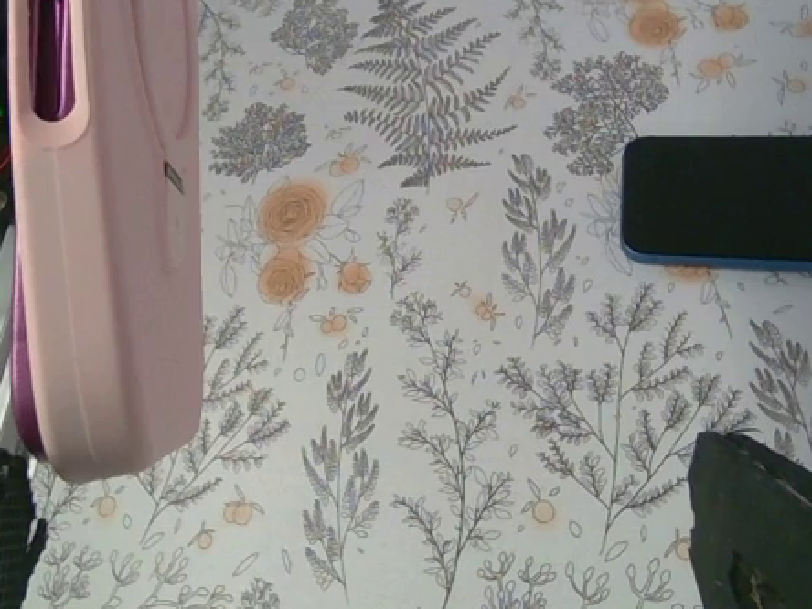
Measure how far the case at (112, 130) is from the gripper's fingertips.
approximately 5.4 cm
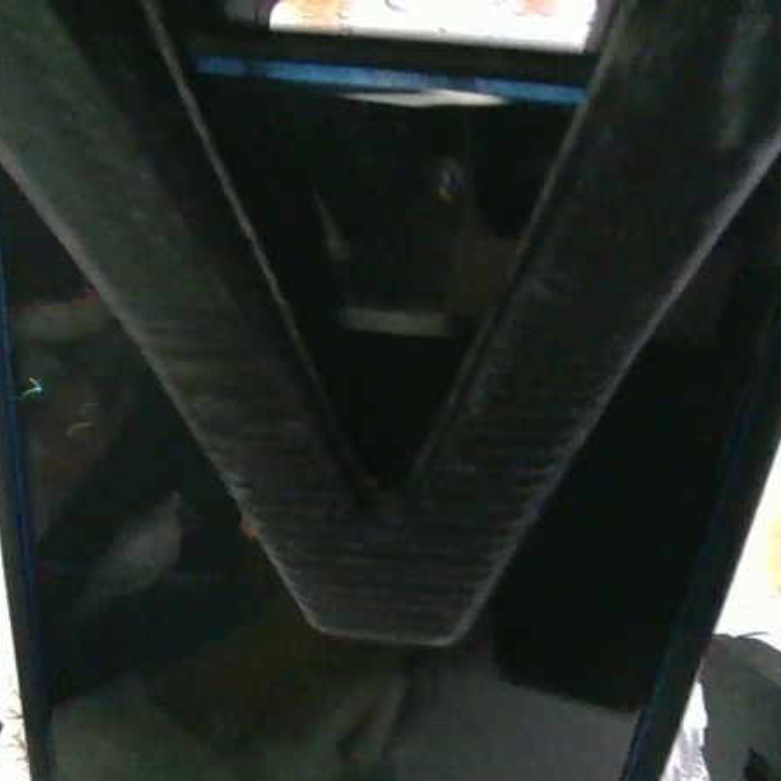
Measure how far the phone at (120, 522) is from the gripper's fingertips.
approximately 3.6 cm
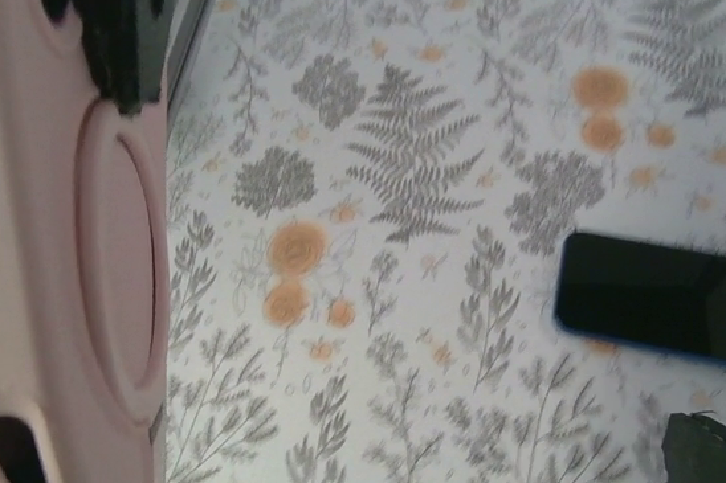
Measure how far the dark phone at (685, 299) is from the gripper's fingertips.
approximately 30.3 cm
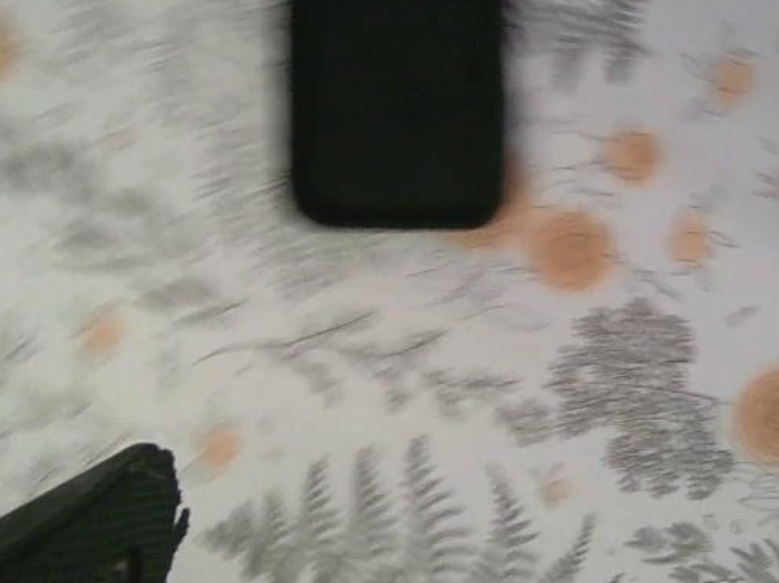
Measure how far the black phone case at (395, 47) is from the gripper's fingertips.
approximately 16.5 cm
